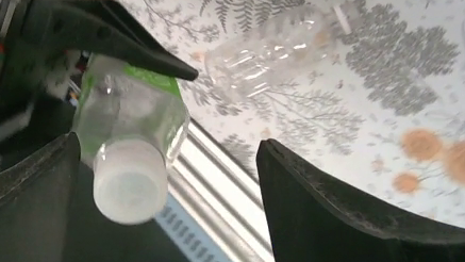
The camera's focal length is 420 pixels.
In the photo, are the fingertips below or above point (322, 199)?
Above.
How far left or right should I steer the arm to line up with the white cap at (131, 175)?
15 mm left.
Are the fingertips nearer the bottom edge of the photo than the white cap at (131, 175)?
No.
